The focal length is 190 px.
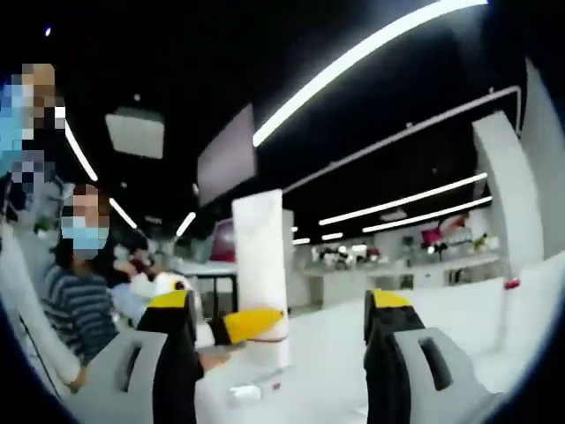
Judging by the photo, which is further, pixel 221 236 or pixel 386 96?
pixel 386 96

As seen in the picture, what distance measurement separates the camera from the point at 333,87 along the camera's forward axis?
6.034 feet

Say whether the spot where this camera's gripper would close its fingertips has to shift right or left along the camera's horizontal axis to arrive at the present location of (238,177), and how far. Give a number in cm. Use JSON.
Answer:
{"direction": "left", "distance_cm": 18.1}

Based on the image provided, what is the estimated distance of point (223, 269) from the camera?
0.67 m

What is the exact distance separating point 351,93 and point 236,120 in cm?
181.2

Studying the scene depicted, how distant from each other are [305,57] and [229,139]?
1.46 metres

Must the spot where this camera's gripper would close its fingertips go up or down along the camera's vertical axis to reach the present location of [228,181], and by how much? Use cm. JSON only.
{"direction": "up", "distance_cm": 18.6}

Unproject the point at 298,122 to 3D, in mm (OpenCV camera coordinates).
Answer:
(264, -1288, 2509)

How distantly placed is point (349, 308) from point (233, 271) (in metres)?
0.55

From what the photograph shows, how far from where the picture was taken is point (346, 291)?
2661mm

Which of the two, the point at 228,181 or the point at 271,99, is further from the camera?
the point at 271,99

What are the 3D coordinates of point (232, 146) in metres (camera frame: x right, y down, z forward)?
(-0.221, -0.298, 0.809)

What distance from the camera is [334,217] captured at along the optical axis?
4.89 m

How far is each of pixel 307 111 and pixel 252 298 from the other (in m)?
2.61

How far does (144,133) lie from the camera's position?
1885mm

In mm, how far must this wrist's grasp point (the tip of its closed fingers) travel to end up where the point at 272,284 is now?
36

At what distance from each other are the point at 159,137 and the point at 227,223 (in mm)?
2092

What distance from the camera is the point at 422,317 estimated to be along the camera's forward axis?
16.51 inches

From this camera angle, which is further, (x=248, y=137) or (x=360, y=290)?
(x=360, y=290)

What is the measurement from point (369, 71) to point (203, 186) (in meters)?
2.05

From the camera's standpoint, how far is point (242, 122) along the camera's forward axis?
762mm

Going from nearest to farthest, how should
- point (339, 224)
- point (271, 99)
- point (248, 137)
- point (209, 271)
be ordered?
point (209, 271)
point (248, 137)
point (271, 99)
point (339, 224)

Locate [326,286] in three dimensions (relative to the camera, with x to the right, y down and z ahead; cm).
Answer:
(77.8, 129.3, 295.9)

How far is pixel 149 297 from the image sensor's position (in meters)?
0.16

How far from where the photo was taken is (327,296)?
2.88 m

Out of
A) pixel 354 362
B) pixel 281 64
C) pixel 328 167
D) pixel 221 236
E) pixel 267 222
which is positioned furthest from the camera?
pixel 328 167

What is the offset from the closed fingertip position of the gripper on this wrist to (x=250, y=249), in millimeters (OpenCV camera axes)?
(-41, -18, 49)
